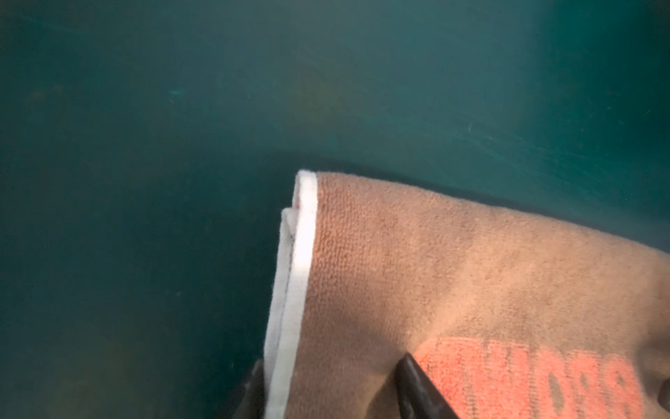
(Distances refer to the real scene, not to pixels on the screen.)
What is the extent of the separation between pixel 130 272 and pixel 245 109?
0.074m

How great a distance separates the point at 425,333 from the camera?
9.4 centimetres

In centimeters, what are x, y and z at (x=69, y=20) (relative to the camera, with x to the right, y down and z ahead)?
(-9.6, -6.9, 8.6)

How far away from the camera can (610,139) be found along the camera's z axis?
0.172m

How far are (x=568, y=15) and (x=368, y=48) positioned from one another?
169 millimetres

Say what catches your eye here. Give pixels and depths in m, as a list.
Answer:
- towel [453, 272]: 0.098 m

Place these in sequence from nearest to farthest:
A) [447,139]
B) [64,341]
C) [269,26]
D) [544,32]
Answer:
1. [64,341]
2. [269,26]
3. [447,139]
4. [544,32]

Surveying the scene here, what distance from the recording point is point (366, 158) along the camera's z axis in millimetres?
116

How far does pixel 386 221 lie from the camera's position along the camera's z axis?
0.092 m

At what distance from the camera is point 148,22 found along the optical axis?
0.093 m

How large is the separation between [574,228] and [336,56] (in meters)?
0.151

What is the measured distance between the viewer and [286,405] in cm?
7.6

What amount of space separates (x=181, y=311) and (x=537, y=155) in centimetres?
21.0

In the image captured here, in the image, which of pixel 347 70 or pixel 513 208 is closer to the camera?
pixel 347 70

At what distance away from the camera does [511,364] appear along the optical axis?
0.355ft

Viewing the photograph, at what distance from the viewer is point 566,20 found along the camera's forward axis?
168 millimetres

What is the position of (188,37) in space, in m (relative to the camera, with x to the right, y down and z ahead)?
(-0.059, -0.071, 0.097)

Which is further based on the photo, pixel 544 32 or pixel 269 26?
pixel 544 32
